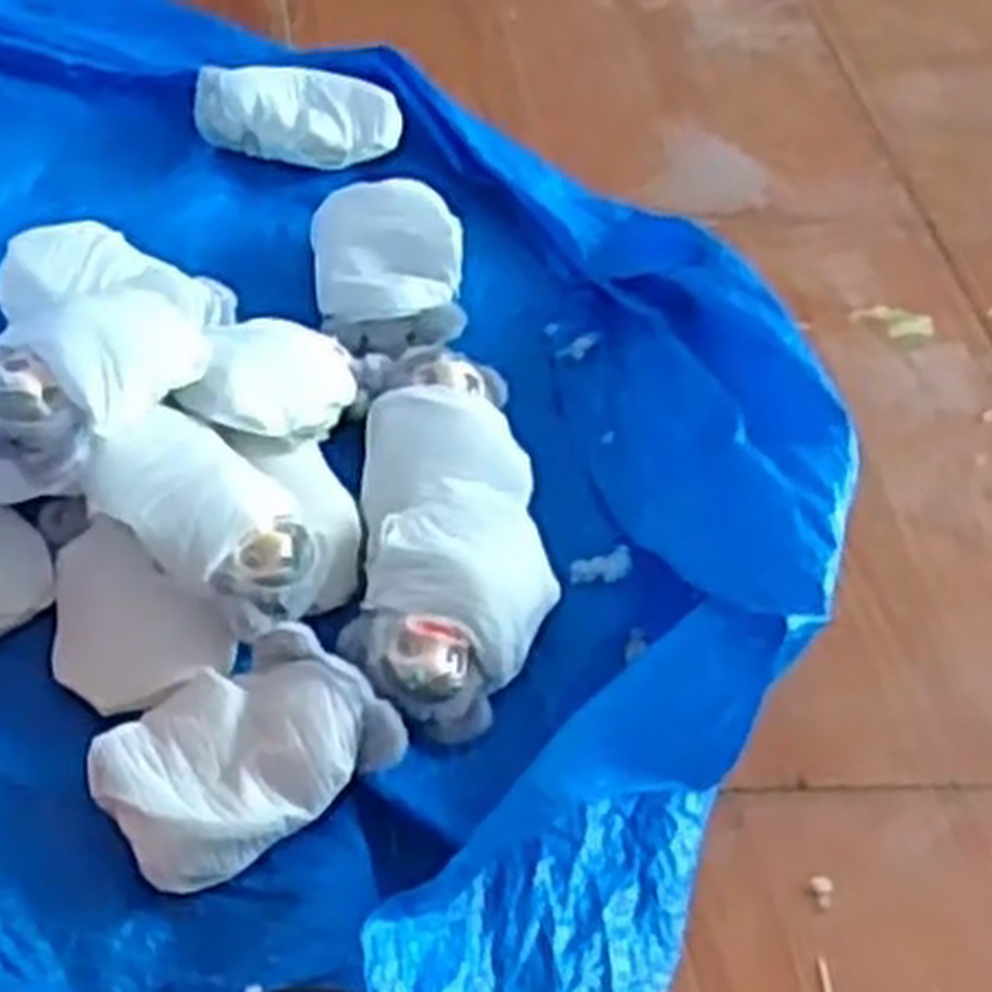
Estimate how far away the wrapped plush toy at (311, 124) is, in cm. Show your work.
Endpoints: (194, 99), (402, 133)
Real size ≈ 19.4 cm
Size in the image = √((402 - 194)² + (133 - 99)²) = 211 px
Focal length ≈ 1460 px
Depth = focal length · real size / size in the image = 1460 · 19.4 / 211 = 134.2 cm
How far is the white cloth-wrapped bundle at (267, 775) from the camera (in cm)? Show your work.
Endpoints: (121, 834), (365, 677)
Real size ≈ 18.0 cm
Size in the image = √((365 - 121)² + (834 - 677)²) = 290 px
Depth = focal length · real size / size in the image = 1460 · 18.0 / 290 = 90.6 cm
